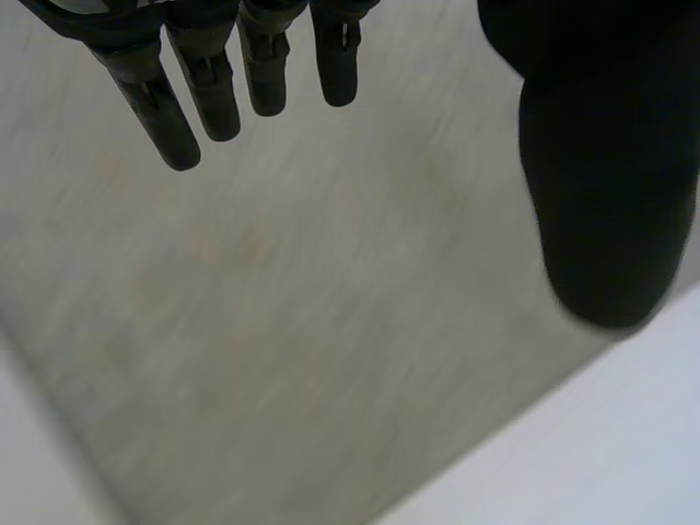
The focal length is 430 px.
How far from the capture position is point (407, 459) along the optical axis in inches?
23.82

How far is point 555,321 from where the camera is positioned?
2.175 ft

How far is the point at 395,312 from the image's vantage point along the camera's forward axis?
62.0cm

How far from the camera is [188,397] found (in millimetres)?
562

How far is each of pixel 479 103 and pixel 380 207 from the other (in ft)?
0.777

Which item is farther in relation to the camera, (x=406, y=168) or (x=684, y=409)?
(x=406, y=168)

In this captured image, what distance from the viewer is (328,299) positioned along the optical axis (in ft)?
1.985

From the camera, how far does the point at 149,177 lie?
0.577 metres

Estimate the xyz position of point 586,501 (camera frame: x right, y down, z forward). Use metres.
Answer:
(0.239, 0.239, 0.432)

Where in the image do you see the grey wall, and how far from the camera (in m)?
(327, 329), 0.601 m

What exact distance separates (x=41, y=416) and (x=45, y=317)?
0.401 feet

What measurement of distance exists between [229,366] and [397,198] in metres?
0.336

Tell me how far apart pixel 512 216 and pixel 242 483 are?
1.796 ft

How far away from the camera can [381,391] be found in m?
0.607

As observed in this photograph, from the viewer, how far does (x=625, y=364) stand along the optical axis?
630 mm

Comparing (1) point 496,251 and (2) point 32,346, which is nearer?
(2) point 32,346

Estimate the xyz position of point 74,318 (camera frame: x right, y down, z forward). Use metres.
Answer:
(-0.355, 0.068, 0.547)
